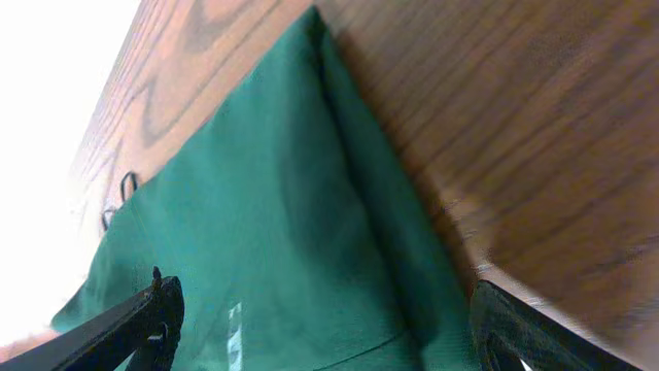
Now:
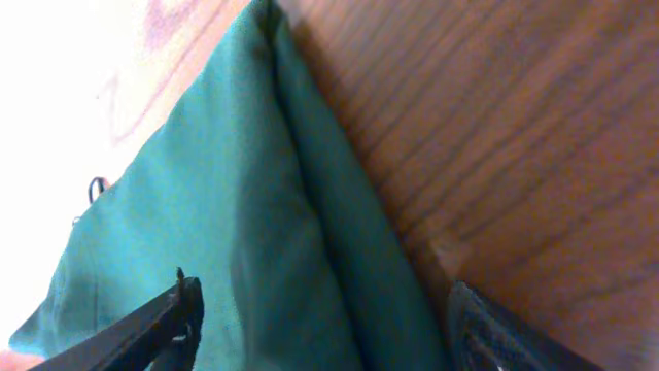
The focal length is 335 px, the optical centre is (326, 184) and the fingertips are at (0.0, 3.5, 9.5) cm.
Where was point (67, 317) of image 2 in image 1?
[110, 300]
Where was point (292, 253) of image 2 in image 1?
[343, 231]
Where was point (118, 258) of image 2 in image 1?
[157, 247]
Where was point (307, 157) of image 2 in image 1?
[353, 152]
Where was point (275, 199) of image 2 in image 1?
[326, 186]
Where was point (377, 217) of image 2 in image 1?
[413, 203]
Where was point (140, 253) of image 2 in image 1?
[180, 241]
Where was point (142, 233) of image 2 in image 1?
[182, 223]
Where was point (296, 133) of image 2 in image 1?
[339, 130]
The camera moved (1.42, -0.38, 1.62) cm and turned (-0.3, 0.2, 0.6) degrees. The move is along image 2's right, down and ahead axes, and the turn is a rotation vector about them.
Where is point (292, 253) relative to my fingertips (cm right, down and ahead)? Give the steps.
Match in image 1: (343, 231)
Lens distortion: small
Corrected for the turn = (343, 231) rotated by (0.3, -0.2, -0.6) degrees = (342, 229)
Shift in x = 342 - 292 = 50 px
Pixels from centre = 342 - 326 = 16 px
Depth = (focal length * move right - pixels from centre * move ahead) / shift = (335 * 1.42 - 16 * 1.62) / 50 = (475.7 - 25.92) / 50 = 449.78 / 50 = 9.0 cm
Right of the camera = (x - centre x) * depth / focal length = (292 - 326) * 9.0 / 335 = -0.9 cm
Down from the camera = (y - centre y) * depth / focal length = (253 - 184) * 9.0 / 335 = 1.9 cm
Offset = (right, down, depth) - fingertips = (-0.9, 1.9, 9.0) - (0.0, 3.5, 9.5) = (-0.9, -1.6, -0.5) cm
Is that point where the fingertips would close? maybe
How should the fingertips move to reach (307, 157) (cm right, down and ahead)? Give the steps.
Match in image 1: (353, 152)
Lens distortion: small
Corrected for the turn = (353, 152) rotated by (0.3, -0.2, -0.6) degrees = (351, 150)
Shift in x = 351 - 307 = 44 px
Pixels from centre = 351 - 326 = 25 px
Depth = (focal length * move right - pixels from centre * move ahead) / shift = (335 * 1.42 - 25 * 1.62) / 44 = (475.7 - 40.5) / 44 = 435.2 / 44 = 9.9 cm
Right of the camera = (x - centre x) * depth / focal length = (307 - 326) * 9.9 / 335 = -0.6 cm
Down from the camera = (y - centre y) * depth / focal length = (157 - 184) * 9.9 / 335 = -0.8 cm
Offset = (right, down, depth) - fingertips = (-0.6, -0.8, 9.9) - (0.0, 3.5, 9.5) = (-0.6, -4.3, 0.4) cm
Is that point where the fingertips would close? no
